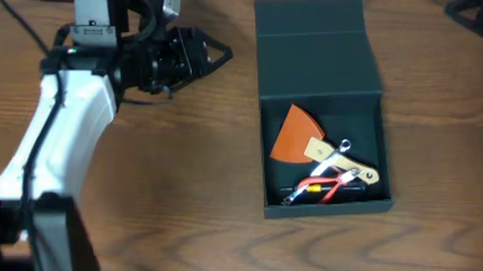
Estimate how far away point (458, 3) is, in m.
0.796
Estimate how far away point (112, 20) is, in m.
0.661
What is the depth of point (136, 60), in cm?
69.8
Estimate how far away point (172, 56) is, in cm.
73.3
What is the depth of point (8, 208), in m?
0.459
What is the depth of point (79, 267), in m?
0.473
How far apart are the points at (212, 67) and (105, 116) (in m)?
0.206
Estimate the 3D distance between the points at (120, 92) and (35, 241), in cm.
23.9
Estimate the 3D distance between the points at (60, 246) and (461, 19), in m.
0.598
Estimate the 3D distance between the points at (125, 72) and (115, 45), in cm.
4.0
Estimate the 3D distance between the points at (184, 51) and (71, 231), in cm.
33.1
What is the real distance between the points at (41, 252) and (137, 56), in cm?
32.2
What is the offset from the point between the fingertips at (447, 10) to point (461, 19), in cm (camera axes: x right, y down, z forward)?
1.1, 1.9, -2.7
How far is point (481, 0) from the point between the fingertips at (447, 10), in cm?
4.8
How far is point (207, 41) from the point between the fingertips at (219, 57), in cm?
5.8
